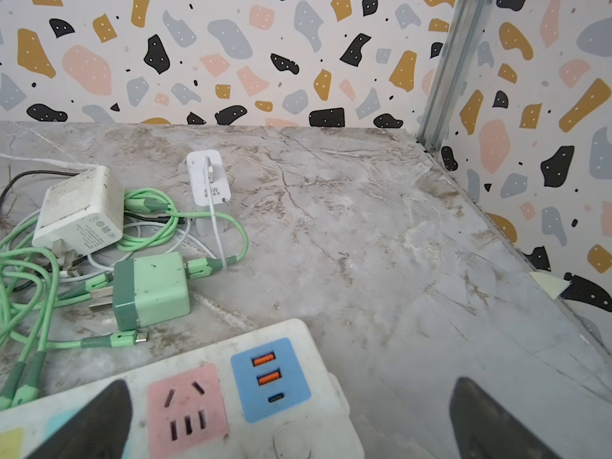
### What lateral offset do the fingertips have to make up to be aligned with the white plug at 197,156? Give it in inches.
Left by 3.2 in

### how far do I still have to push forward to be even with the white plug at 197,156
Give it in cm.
Approx. 19.6 cm

